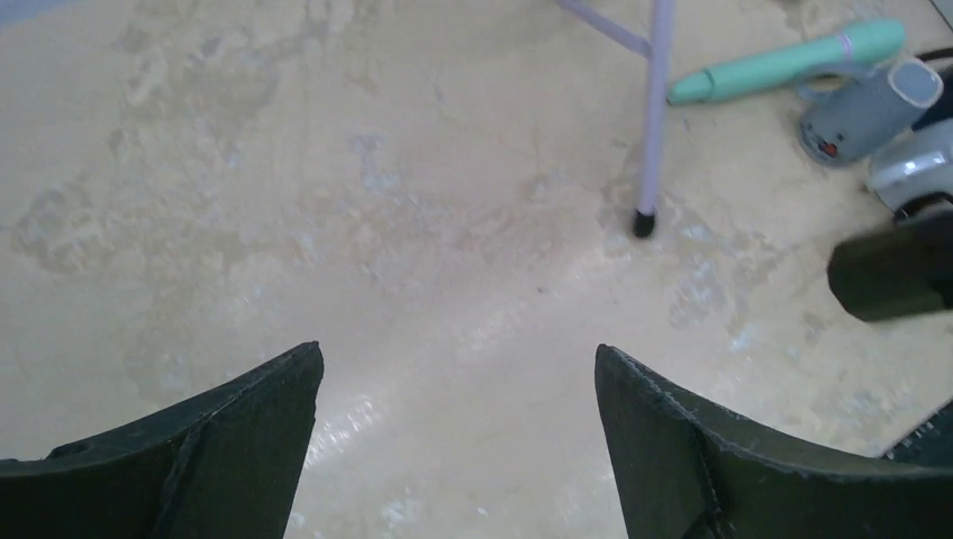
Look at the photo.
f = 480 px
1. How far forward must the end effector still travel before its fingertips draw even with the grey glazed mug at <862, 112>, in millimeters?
The grey glazed mug at <862, 112>: 291 mm.
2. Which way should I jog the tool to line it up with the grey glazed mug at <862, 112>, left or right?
Right, judging by the image.
